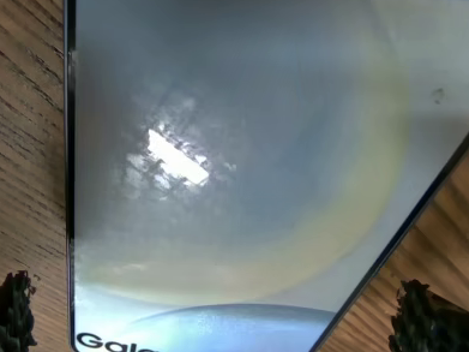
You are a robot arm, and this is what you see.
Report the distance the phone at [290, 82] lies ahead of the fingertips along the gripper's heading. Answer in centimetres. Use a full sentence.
Moving straight along its axis, the tool tip reaches the level of the phone at [290, 82] after 0.7 cm.

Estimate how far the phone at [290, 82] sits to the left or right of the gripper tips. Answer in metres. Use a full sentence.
Compared with the fingertips, the phone at [290, 82] sits off to the side by 0.016 m right.

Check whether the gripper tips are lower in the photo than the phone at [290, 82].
Yes.

